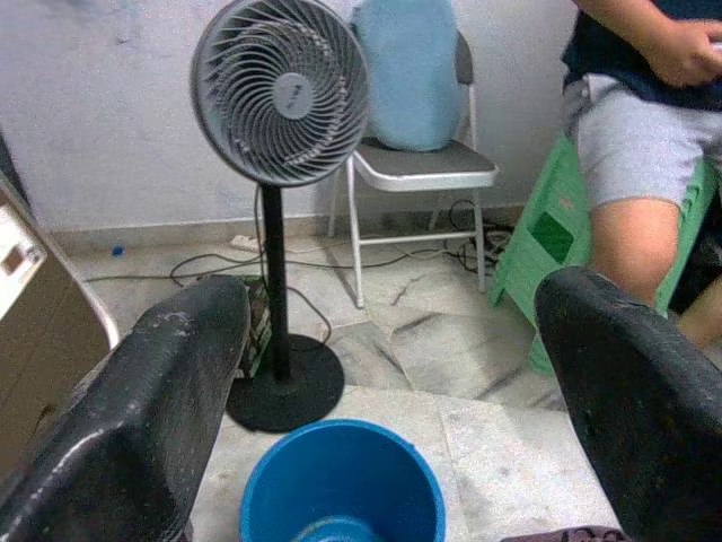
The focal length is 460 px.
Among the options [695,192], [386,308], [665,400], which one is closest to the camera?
[665,400]

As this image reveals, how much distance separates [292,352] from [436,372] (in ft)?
1.136

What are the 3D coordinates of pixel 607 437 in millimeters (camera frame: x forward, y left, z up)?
(76, -40, -28)

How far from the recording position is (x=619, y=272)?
74.8 centimetres

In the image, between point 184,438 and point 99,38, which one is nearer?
point 184,438

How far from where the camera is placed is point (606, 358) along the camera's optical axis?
0.246 feet

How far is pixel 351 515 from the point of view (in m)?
0.806

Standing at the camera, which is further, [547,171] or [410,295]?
[410,295]

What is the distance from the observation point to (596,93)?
33.99 inches

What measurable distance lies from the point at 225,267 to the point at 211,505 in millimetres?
704

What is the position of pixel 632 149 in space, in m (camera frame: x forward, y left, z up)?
(0.782, -0.459, 0.207)

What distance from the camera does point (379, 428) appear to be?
0.716 m

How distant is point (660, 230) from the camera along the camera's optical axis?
735mm

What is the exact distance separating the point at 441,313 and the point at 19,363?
1.070 m

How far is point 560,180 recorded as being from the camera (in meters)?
1.076

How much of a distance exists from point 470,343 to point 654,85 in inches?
27.07

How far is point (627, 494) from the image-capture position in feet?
0.235

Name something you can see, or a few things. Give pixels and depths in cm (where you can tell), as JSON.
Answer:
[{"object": "standing fan", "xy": [281, 94], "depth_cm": 63.2}, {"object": "folding chair", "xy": [417, 169]}]
